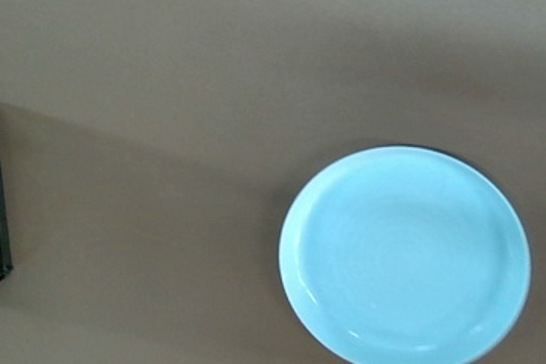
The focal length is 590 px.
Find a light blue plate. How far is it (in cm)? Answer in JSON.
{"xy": [404, 258], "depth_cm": 45.0}
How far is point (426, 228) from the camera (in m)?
0.438
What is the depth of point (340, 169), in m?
0.429
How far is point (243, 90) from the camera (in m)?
0.428
